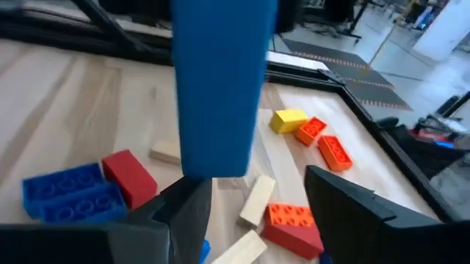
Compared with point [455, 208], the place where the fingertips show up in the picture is higher.
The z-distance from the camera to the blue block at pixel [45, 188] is 224 millimetres.
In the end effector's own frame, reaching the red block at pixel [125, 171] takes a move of 133 millimetres left, 71 millimetres down and 127 millimetres forward.
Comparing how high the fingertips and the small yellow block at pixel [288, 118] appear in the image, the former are lower.
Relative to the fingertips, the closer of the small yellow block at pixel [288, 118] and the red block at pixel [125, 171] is the red block.
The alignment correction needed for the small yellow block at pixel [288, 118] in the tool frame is 73 millimetres right and 68 millimetres down.
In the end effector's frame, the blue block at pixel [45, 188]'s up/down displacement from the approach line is 72 millimetres down.
